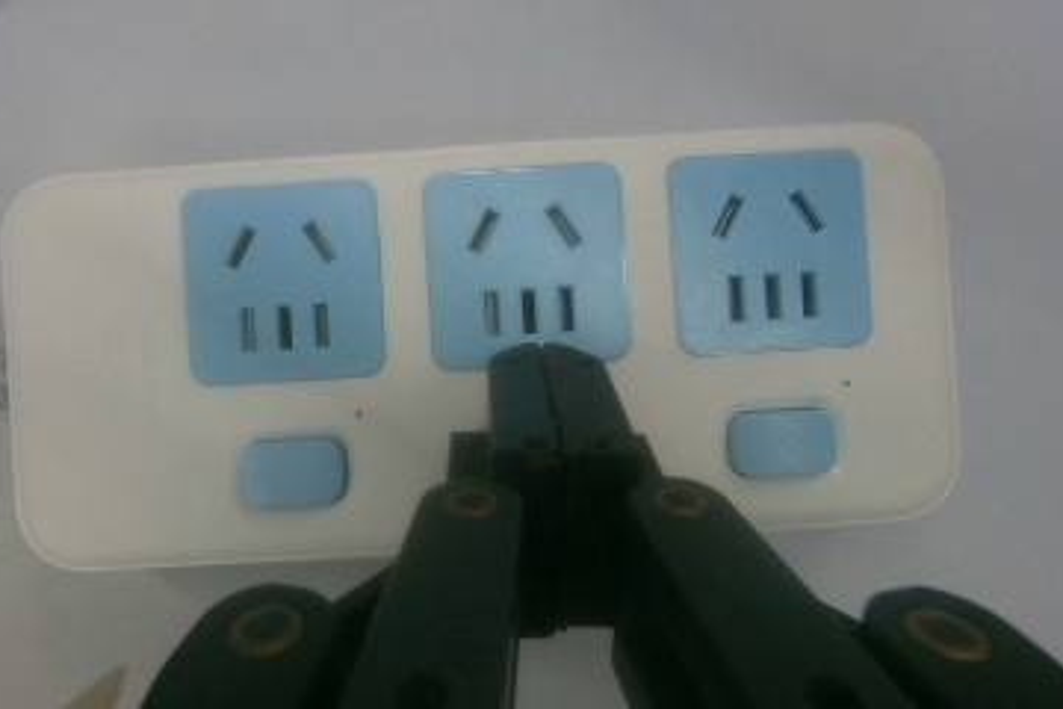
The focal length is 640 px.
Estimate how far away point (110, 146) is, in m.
0.141
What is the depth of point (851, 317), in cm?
11.0
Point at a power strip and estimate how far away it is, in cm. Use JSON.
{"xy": [264, 308], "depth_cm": 11.0}
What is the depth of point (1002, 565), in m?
0.141
